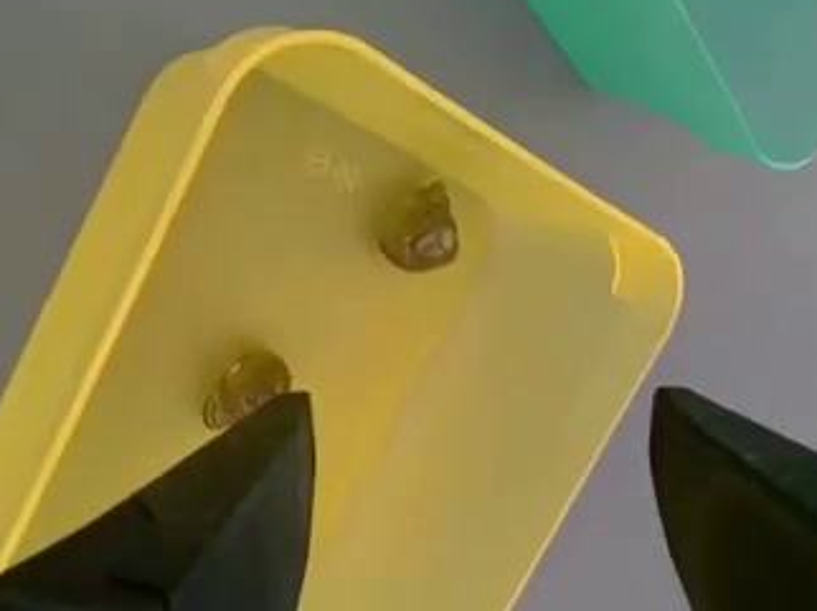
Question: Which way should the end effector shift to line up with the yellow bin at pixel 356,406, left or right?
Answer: Left

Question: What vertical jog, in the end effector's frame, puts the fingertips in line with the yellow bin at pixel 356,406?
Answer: 5.8 cm down

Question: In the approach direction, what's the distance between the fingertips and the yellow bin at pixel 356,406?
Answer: 12.3 cm

